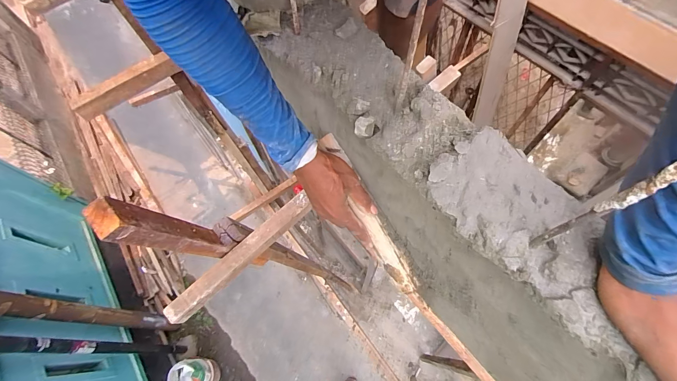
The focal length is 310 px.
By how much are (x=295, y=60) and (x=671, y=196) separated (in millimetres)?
393

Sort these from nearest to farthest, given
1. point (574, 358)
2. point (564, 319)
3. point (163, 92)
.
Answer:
point (564, 319), point (574, 358), point (163, 92)

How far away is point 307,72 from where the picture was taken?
1.320ft

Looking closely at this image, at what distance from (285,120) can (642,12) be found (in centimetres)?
255.3

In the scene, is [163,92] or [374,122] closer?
[374,122]

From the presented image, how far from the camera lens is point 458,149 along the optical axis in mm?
337

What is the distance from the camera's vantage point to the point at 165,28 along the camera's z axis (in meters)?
0.292

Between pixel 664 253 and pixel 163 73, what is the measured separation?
1.148 meters

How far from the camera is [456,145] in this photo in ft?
1.110

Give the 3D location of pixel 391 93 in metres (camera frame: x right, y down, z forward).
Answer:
(0.065, -0.119, 0.379)

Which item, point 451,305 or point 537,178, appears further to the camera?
point 451,305

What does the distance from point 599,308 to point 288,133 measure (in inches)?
13.72

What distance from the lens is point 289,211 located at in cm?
71.3

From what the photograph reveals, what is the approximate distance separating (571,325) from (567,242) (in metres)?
0.073

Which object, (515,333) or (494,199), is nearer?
(494,199)

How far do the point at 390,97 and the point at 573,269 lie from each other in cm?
25.5

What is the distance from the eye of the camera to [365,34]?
1.388ft

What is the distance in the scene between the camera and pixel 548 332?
313mm

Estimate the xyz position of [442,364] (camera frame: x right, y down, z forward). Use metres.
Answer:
(0.828, 1.378, 2.461)

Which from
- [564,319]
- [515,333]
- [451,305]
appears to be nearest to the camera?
[564,319]

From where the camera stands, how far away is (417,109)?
35.2cm

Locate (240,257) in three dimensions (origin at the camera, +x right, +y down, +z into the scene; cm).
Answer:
(-21.3, 14.6, 67.4)

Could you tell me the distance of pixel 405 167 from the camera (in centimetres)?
35.1
